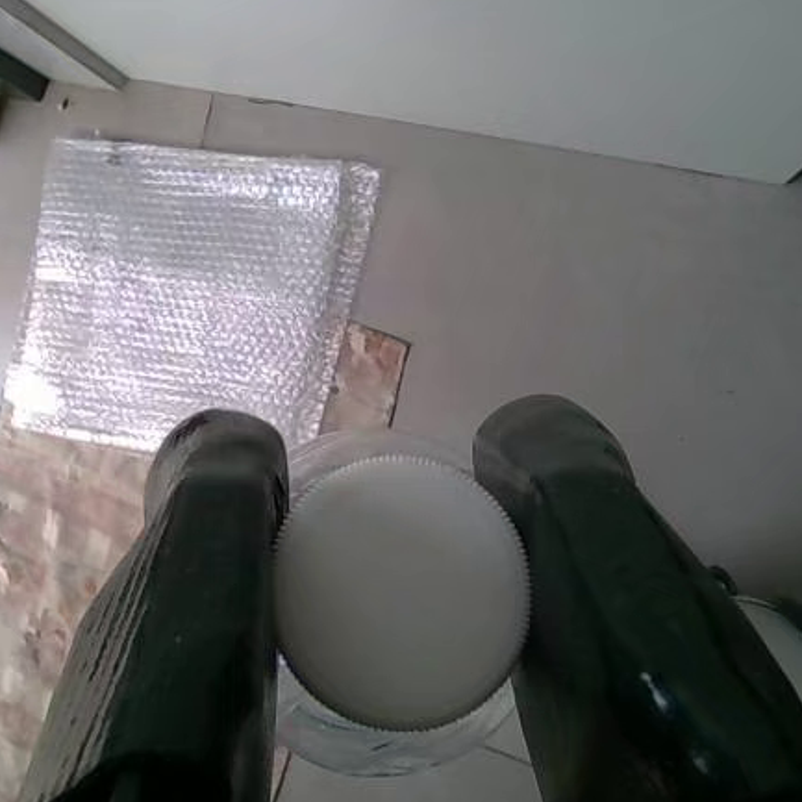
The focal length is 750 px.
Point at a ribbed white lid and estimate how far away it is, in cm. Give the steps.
Pixel: (401, 593)
Endpoints: (402, 454), (402, 730)
Size in the image = 730 - 454 = 276 px
Actual size: about 2.8 cm
Depth = focal length * actual size / size in the image = 750 * 2.8 / 276 = 7.6 cm
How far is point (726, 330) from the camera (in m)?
0.562
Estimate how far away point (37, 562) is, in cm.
76.3
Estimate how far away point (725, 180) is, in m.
0.559
